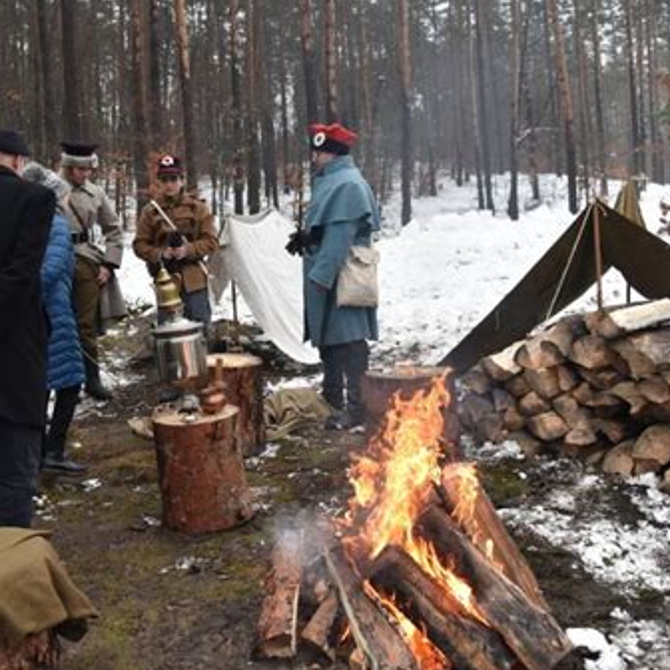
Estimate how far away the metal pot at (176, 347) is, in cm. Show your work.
Opposite edges: (180, 317), (180, 384)
True size ~ 36.7 cm
Size in the image = 384 - 317 = 67 px
Focal length ~ 860 px
Depth = focal length * true size / size in the image = 860 * 36.7 / 67 = 471.1 cm
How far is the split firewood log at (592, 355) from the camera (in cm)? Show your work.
Opposite edges: (569, 354), (615, 354)
True size ~ 26.9 cm
Size in the image = 615 - 569 = 46 px
Depth = focal length * true size / size in the image = 860 * 26.9 / 46 = 502.9 cm
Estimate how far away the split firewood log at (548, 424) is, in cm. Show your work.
Opposite edges: (529, 428), (568, 428)
True size ~ 24.0 cm
Size in the image = 568 - 529 = 39 px
Depth = focal length * true size / size in the image = 860 * 24.0 / 39 = 529.2 cm
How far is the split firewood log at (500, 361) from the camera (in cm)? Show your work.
Opposite edges: (482, 363), (522, 343)
True size ~ 28.8 cm
Size in the image = sqrt((522 - 482)**2 + (363 - 343)**2) = 45 px
Depth = focal length * true size / size in the image = 860 * 28.8 / 45 = 550.4 cm
